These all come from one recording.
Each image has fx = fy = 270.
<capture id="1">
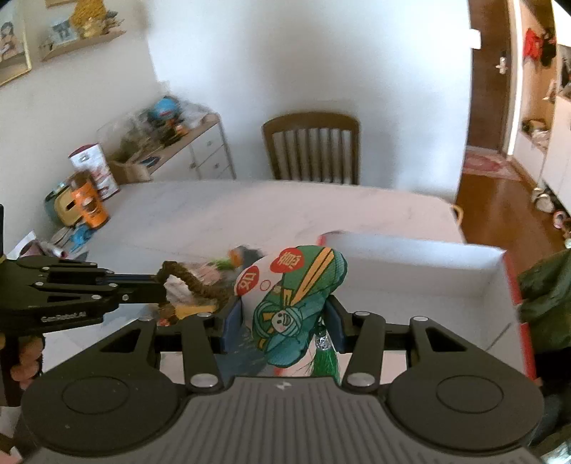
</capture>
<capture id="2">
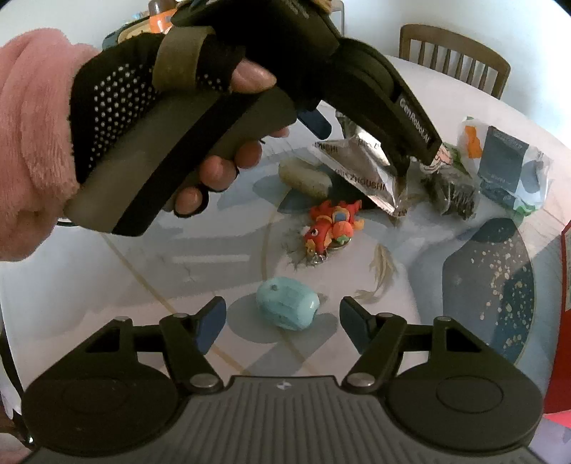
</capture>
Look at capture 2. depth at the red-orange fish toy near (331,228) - 190 mm
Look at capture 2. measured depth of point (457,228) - 192 mm
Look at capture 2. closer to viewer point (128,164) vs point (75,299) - point (128,164)
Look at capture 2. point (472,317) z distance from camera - 150 mm
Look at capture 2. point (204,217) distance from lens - 221 mm
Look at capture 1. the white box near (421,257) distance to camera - 335 mm
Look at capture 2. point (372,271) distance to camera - 181 mm
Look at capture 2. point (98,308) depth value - 179 mm
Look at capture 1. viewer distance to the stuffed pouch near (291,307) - 110 mm
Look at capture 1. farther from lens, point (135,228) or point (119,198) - point (119,198)
